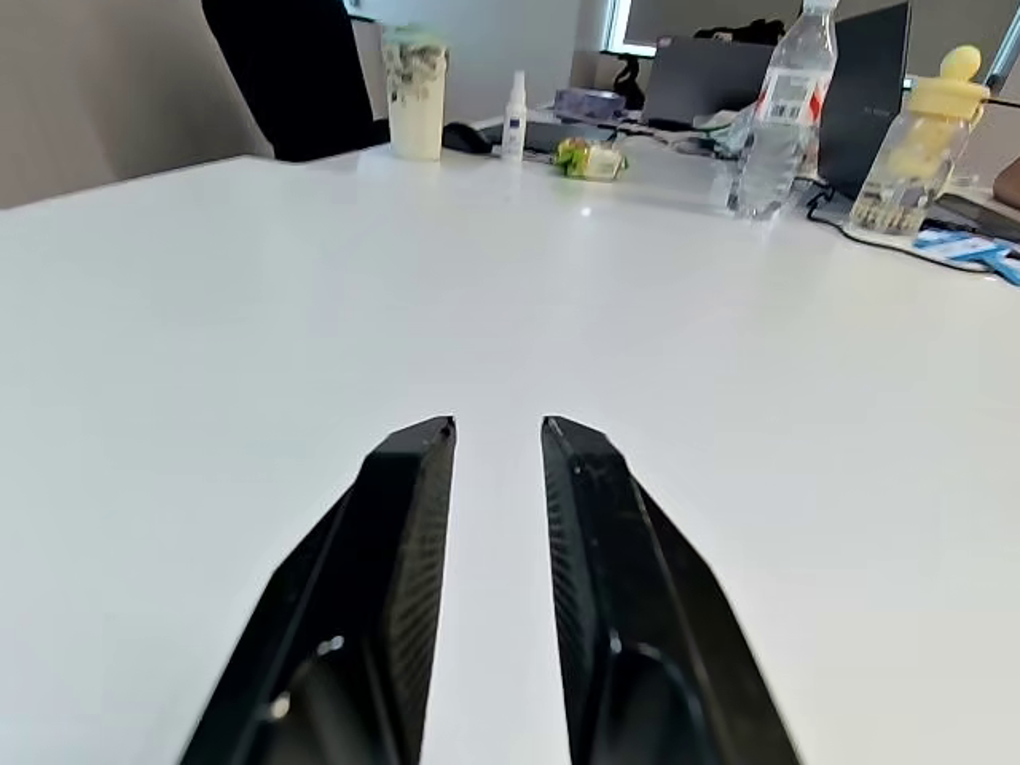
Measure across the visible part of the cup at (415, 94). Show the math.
Actual span ~ 7.0 cm
Opposite edges: (388, 94), (443, 94)
Apparent span = 443 - 388 = 55 px
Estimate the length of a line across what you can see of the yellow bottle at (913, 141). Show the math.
Actual span ~ 8.1 cm
Opposite edges: (888, 129), (957, 163)
Apparent span = sqrt((957 - 888)**2 + (163 - 129)**2) = 77 px
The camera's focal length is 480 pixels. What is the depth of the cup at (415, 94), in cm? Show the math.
Depth = focal length * actual span / apparent span = 480 * 7.0 / 55 = 61.1 cm
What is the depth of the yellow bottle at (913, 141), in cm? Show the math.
Depth = focal length * actual span / apparent span = 480 * 8.1 / 77 = 50.5 cm
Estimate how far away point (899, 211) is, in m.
0.546
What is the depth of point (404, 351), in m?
0.259
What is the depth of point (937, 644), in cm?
14.4
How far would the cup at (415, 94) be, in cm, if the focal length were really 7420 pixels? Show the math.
Depth = focal length * actual span / apparent span = 7420 * 7.0 / 55 = 944.4 cm
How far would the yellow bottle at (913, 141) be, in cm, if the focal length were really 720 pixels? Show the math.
Depth = focal length * actual span / apparent span = 720 * 8.1 / 77 = 75.7 cm
